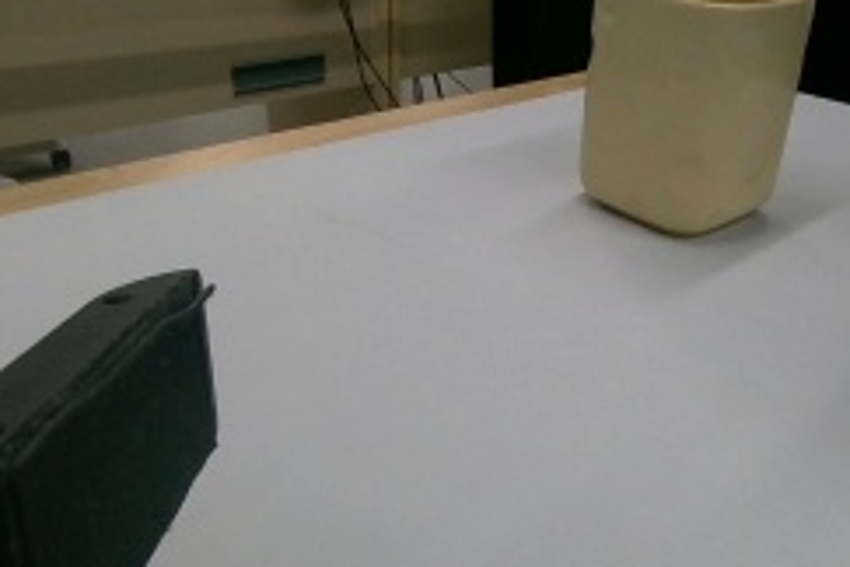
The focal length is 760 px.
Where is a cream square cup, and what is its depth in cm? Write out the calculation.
Location: (690, 99)
Endpoints: (586, 93), (787, 118)
Span in pixels = √((787 - 586)² + (118 - 93)²) = 203 px
Actual span ≈ 9.4 cm
Distance from the camera = focal length · actual span / span in pixels = 760 · 9.4 / 203 = 35.2 cm
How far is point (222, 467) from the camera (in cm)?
21.2
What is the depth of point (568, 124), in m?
0.52
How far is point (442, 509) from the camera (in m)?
0.20
